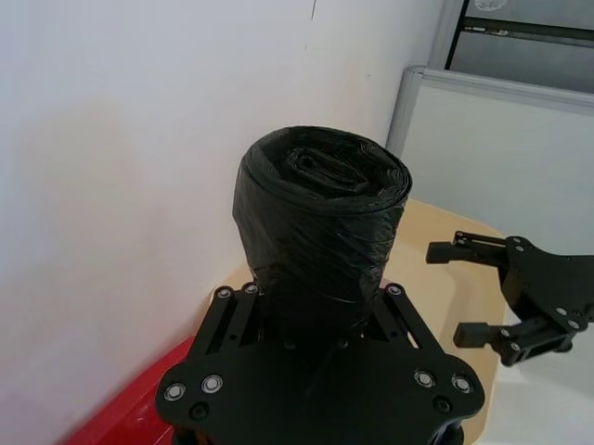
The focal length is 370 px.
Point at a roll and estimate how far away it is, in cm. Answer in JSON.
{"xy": [320, 223], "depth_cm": 9.6}
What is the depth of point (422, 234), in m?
0.562
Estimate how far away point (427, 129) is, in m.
0.799
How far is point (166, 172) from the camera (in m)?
0.239
